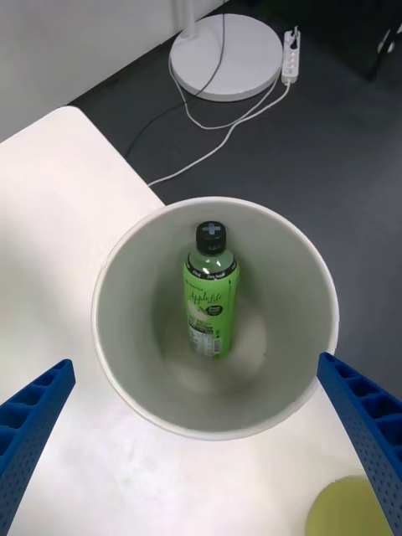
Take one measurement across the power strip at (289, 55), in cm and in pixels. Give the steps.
True size ≈ 7.9 cm
Edge pixels: (283, 55), (299, 56)
Size in the image = sqrt((299 - 283)^2 + (56 - 55)^2) = 16 px
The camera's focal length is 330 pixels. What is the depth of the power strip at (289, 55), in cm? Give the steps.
Depth = focal length * true size / size in the image = 330 * 7.9 / 16 = 162.9 cm
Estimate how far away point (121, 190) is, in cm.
59.0
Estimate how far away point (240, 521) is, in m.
0.415
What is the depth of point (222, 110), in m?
1.581
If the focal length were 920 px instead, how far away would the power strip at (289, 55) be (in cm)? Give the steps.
Depth = focal length * true size / size in the image = 920 * 7.9 / 16 = 454.2 cm
